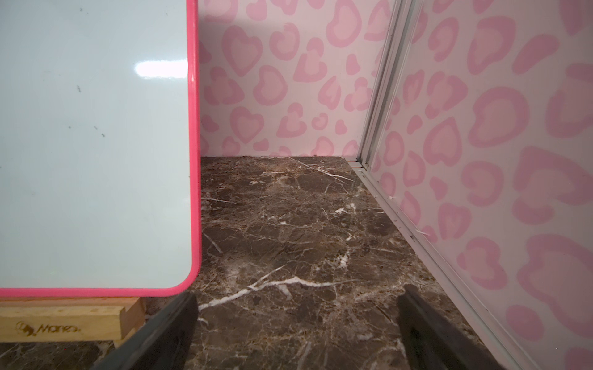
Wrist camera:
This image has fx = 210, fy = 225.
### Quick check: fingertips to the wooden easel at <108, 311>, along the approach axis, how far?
1 inch

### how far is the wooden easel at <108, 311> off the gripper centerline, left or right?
5 inches left

